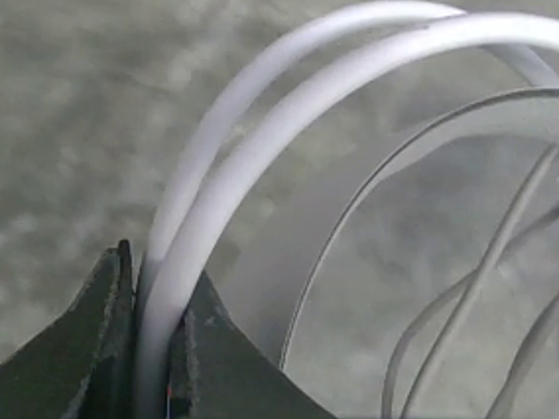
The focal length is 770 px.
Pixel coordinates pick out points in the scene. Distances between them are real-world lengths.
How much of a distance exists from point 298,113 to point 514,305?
36.8 cm

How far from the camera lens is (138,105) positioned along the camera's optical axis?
0.259m

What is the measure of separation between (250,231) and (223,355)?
0.214m

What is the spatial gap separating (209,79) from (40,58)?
66 millimetres

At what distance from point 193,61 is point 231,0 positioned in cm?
2.6

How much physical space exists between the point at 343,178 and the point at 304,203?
0.036 ft

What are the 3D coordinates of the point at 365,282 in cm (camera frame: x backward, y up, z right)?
(-36.4, -3.3, 3.9)

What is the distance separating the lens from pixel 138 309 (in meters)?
0.110

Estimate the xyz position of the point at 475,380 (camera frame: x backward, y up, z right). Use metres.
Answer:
(-0.451, -0.096, 0.109)

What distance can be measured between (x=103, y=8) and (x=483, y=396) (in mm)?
329

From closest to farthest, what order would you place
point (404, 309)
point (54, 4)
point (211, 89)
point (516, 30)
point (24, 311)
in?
point (516, 30)
point (54, 4)
point (24, 311)
point (211, 89)
point (404, 309)

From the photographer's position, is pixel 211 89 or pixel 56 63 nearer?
pixel 56 63

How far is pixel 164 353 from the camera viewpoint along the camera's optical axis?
0.097 metres

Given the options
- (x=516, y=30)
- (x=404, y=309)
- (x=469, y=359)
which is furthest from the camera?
(x=469, y=359)

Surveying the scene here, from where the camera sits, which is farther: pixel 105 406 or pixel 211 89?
pixel 211 89

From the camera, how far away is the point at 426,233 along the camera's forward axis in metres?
0.384

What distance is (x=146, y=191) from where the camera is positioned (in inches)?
10.67

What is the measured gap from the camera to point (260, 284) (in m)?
0.166

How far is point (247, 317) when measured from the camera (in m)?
0.164

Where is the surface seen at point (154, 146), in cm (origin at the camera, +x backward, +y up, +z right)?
(-26.8, 2.2, -4.4)

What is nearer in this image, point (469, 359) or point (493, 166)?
point (493, 166)

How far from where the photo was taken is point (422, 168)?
14.51 inches

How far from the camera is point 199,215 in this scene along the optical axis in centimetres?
11.6
